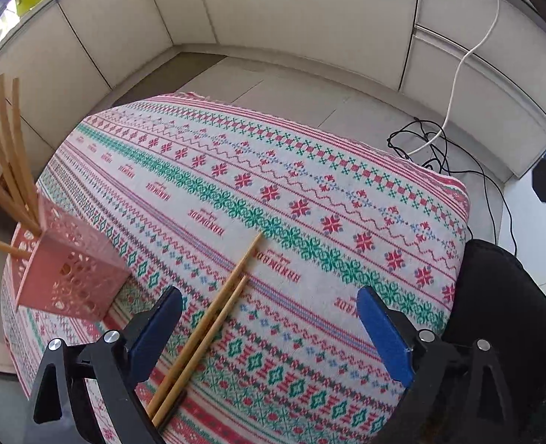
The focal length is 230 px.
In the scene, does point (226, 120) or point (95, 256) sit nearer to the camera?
point (95, 256)

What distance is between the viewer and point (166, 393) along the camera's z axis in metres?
0.133

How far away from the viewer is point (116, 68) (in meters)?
0.720

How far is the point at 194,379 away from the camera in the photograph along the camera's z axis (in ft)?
0.459

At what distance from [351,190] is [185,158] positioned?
0.170 meters

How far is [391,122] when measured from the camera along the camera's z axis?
1.814 ft

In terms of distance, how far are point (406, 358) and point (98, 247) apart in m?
0.226

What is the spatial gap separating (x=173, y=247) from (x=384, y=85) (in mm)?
648

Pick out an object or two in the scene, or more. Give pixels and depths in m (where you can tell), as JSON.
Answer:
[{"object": "pink perforated holder", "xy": [73, 271]}, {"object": "patterned tablecloth", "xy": [308, 192], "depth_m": 0.190}]

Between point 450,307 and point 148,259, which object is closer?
point 450,307

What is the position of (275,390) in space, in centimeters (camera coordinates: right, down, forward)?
(0.2, 11.8, 13.1)

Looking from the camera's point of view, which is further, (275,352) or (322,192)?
(322,192)

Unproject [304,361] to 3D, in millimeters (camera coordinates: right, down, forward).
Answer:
(22, 96, 138)

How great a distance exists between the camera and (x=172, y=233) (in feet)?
0.633

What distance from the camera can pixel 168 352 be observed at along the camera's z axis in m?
0.150

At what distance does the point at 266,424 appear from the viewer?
0.391ft

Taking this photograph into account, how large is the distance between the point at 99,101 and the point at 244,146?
1.106m

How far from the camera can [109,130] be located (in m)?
0.294
